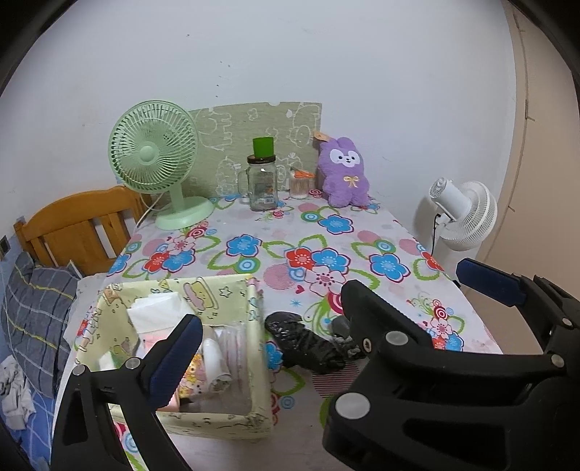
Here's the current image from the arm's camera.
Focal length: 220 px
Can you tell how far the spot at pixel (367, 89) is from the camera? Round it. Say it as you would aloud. Fifty-three centimetres
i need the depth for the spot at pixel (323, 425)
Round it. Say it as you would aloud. Eighteen centimetres
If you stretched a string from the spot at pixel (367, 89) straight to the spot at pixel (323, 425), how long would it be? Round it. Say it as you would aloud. Eighty centimetres
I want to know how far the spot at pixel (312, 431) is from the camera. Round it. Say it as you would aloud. Eighteen centimetres
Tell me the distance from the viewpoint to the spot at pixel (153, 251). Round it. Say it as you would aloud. Forty-three centimetres
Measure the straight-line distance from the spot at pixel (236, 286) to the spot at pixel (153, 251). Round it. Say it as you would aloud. Thirty-two centimetres
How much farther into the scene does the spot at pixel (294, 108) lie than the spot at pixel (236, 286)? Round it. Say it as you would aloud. Thirty-two centimetres
